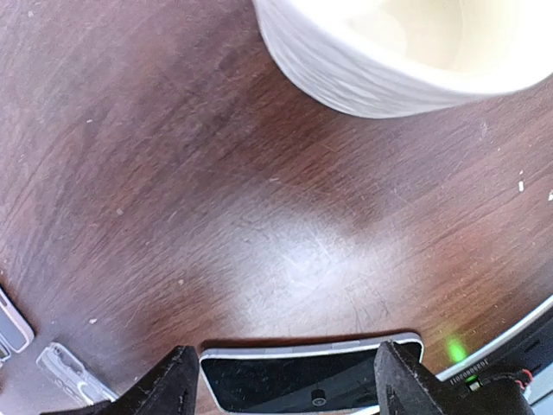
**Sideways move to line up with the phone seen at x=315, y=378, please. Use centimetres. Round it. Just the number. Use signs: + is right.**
+2

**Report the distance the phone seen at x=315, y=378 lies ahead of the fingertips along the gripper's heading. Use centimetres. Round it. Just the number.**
5

